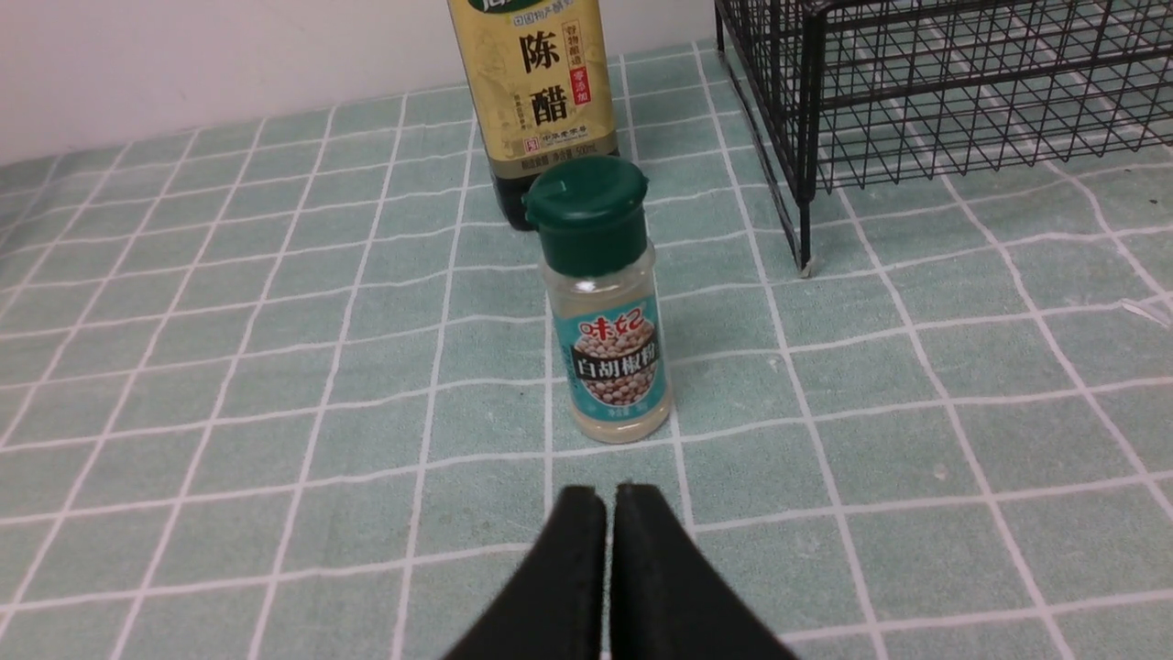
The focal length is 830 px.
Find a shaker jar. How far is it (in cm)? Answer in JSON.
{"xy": [605, 302], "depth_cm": 26.7}
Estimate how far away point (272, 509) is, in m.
0.308
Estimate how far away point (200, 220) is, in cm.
47.4
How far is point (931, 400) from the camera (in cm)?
30.2
